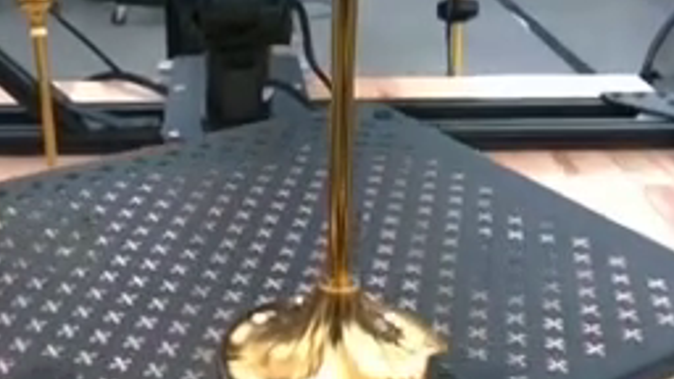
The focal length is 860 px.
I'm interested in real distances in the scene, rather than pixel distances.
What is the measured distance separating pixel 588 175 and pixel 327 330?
512 mm

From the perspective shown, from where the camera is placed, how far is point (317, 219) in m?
0.336

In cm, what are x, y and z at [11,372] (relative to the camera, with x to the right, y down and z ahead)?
(-9.7, 5.4, 23.9)

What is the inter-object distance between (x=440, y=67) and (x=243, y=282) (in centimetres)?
320.1

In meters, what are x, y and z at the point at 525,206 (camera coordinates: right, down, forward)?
(0.072, 0.007, 0.356)

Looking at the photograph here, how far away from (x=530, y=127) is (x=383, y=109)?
338 millimetres

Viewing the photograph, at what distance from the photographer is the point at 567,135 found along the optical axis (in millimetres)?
754

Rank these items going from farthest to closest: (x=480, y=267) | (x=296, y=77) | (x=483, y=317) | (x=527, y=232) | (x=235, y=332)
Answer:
(x=296, y=77) > (x=527, y=232) > (x=480, y=267) > (x=483, y=317) > (x=235, y=332)

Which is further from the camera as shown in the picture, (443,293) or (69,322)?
(443,293)

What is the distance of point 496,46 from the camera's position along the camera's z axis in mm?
3779

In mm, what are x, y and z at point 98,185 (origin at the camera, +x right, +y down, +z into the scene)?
(-101, -2, 352)

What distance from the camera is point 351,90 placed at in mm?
222

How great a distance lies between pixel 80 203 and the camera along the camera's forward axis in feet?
1.107

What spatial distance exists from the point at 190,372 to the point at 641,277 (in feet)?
0.525

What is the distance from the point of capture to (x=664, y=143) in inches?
29.99

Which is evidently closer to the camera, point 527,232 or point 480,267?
point 480,267

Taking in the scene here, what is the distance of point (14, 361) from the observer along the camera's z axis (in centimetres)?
24.5

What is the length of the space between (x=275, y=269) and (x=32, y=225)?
3.89 inches

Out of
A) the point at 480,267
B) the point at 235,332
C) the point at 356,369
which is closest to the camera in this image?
the point at 356,369

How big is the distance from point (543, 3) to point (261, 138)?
165.40 inches

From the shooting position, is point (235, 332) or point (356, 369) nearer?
point (356, 369)

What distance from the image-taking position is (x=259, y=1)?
0.661 m

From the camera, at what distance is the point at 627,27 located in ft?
13.324
